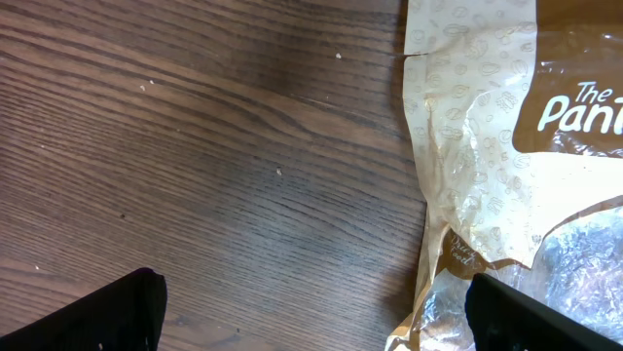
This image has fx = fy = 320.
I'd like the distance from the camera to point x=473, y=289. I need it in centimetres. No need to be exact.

Roughly 9 cm.

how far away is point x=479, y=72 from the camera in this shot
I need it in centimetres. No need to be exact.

Roughly 11 cm.

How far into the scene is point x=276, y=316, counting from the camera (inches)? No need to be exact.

Around 8 in.

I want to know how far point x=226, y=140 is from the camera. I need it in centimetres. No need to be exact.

The camera is 16 cm from point x=226, y=140.

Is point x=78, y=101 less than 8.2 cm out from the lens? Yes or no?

no

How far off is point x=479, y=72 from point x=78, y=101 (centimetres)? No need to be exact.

It comes to 19 cm.

